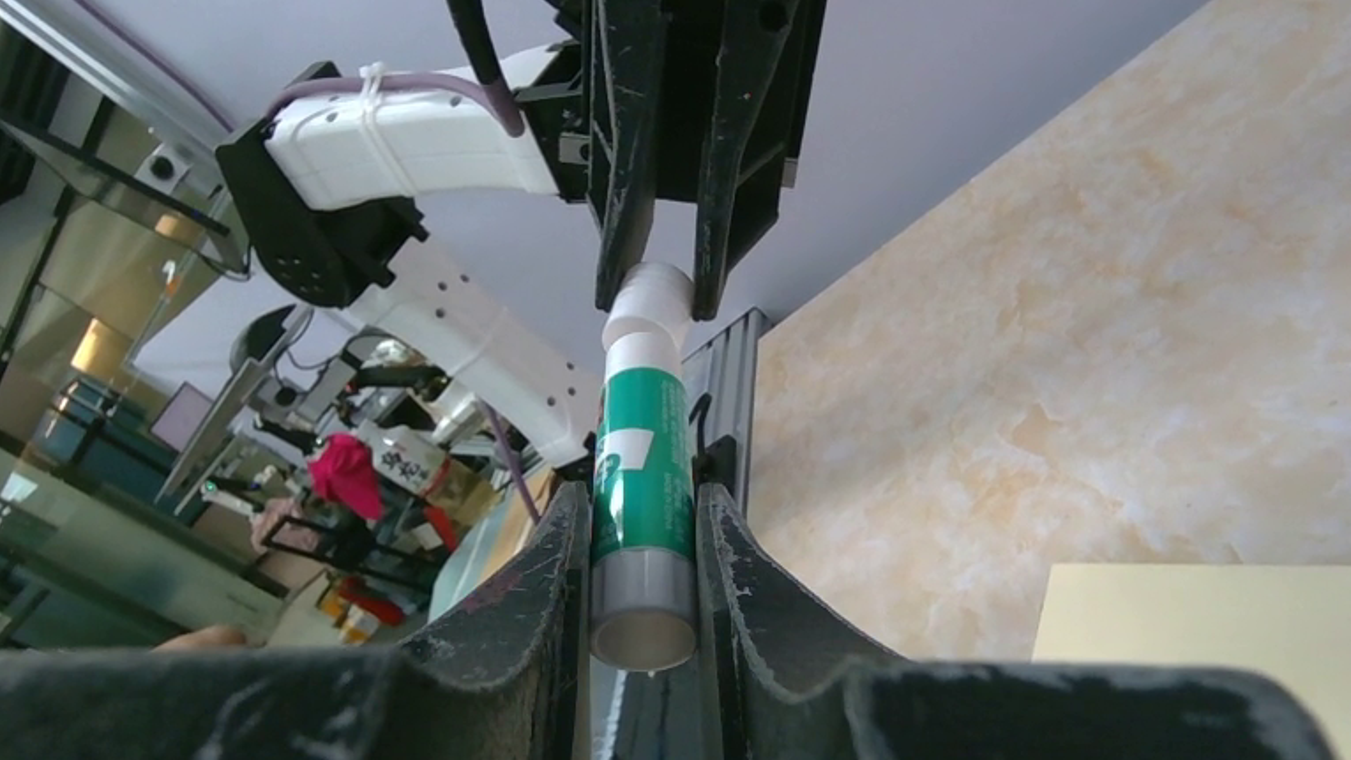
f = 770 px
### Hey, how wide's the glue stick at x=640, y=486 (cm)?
roughly 1.8 centimetres

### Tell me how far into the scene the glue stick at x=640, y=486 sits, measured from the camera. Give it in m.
roughly 0.137 metres

